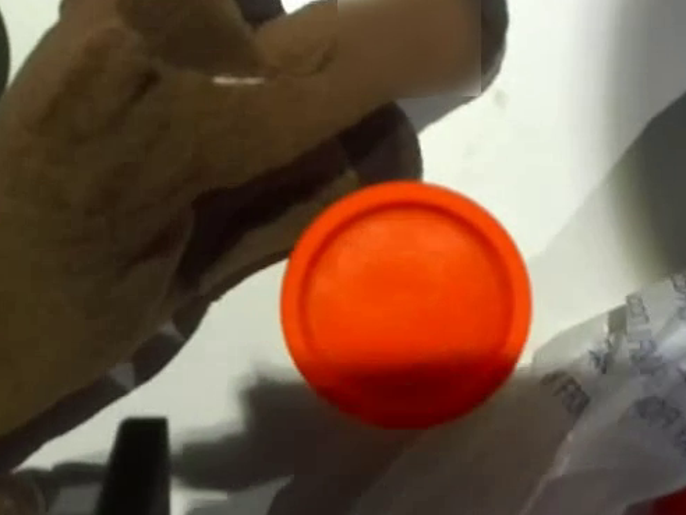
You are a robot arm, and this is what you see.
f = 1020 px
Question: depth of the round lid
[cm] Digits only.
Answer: 20.9

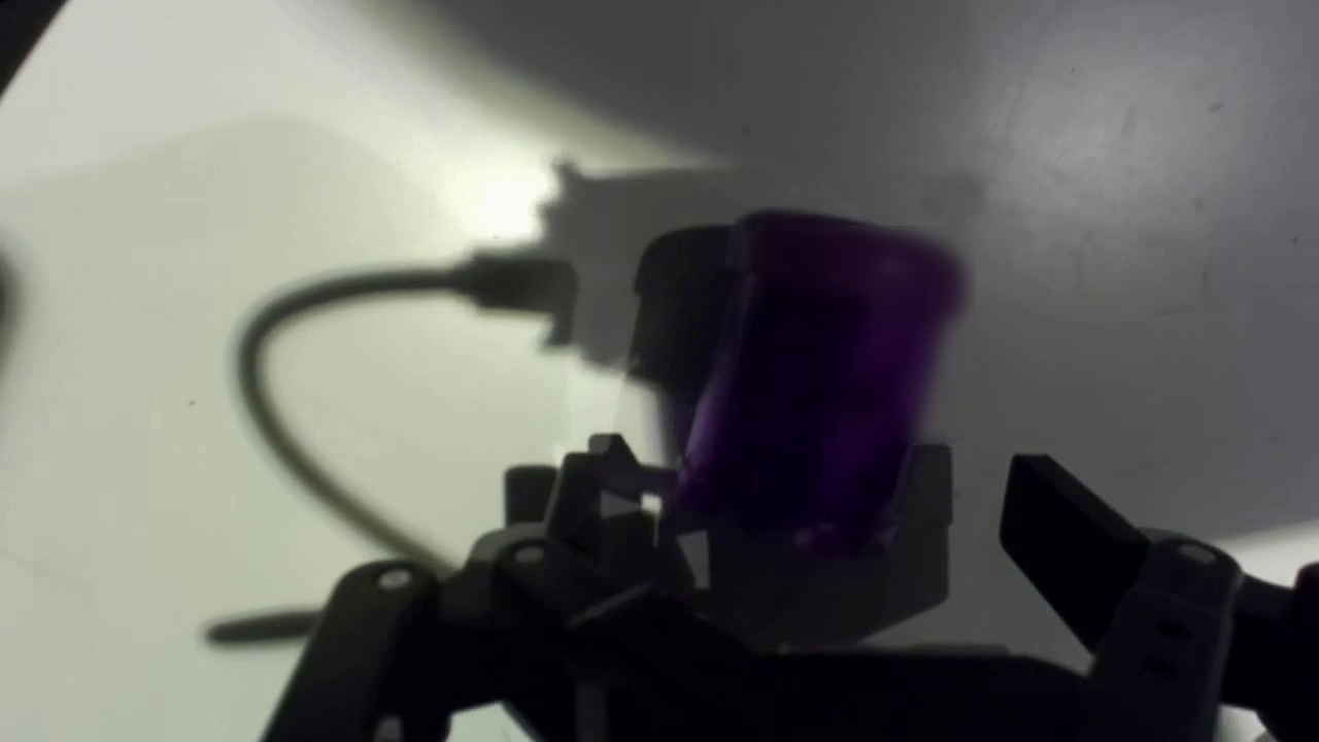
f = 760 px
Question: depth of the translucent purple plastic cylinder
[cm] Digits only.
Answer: 13.5

